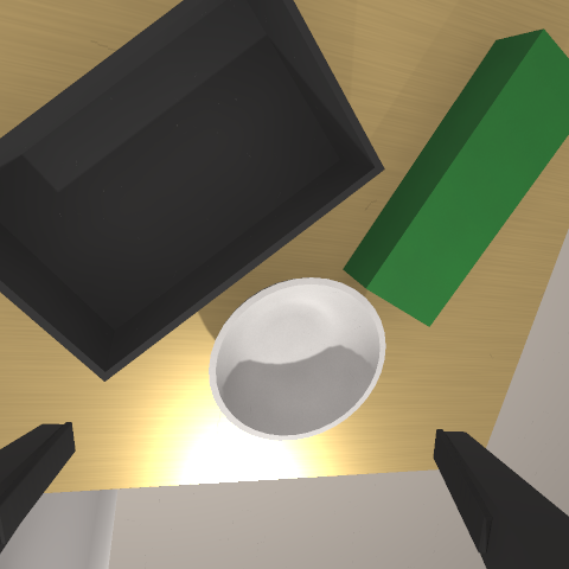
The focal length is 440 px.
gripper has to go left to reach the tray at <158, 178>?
Yes
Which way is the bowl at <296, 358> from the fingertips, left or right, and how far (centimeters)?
1.3 centimeters to the right
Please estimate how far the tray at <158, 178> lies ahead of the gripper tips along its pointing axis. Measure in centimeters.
6.8 centimeters
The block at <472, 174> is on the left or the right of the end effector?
Right
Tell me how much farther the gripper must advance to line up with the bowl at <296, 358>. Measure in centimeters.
9.1 centimeters
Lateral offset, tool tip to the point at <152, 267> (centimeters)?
4.9 centimeters to the left
